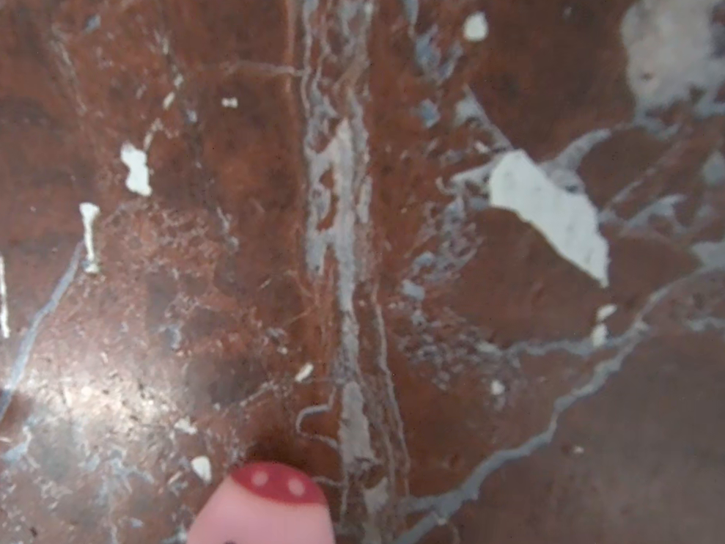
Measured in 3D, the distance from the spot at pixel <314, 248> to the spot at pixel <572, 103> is 4.9 centimetres.
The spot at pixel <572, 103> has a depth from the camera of 9.5 centimetres.
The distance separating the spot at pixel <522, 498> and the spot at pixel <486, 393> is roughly 2.1 centimetres.
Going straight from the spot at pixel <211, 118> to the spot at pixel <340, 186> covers 2.6 centimetres.
